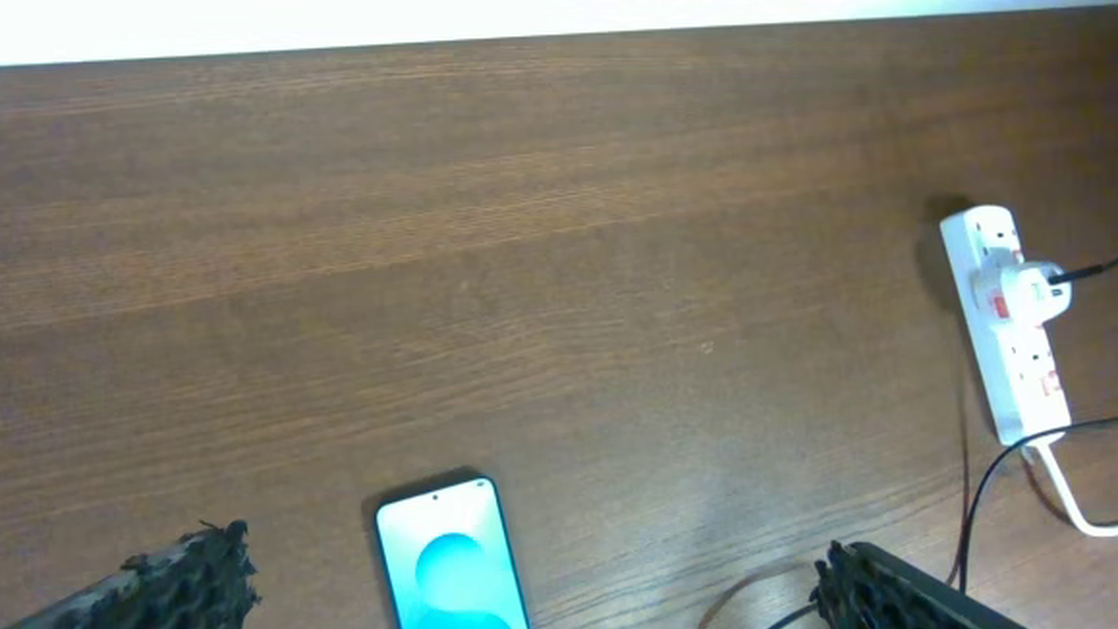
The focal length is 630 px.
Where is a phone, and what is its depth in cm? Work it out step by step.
Pixel: (462, 618)
Edges: (397, 611), (517, 583)
Size in pixels = √((517 - 397)² + (611 - 583)²) = 123 px
True size ≈ 7.3 cm
Depth = focal length · true size / size in pixels = 630 · 7.3 / 123 = 37.4 cm
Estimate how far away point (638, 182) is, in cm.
46.4
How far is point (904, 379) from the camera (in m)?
0.52
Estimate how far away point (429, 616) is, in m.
0.37
